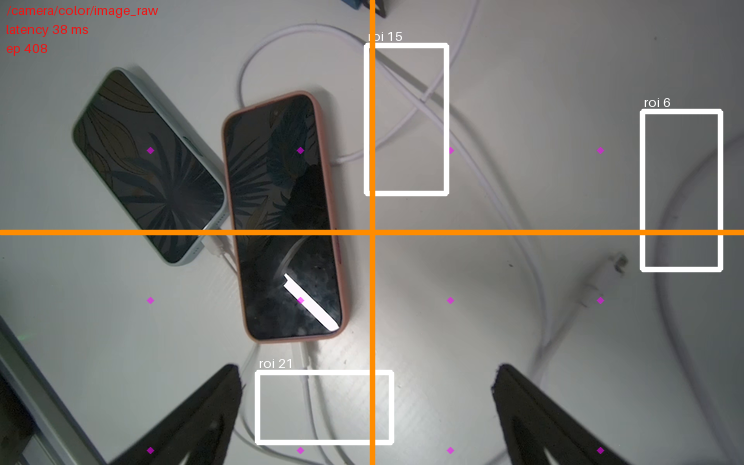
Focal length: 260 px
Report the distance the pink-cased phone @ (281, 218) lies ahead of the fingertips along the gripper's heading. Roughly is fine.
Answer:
About 10 cm
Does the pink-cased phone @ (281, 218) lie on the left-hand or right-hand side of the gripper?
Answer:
Left
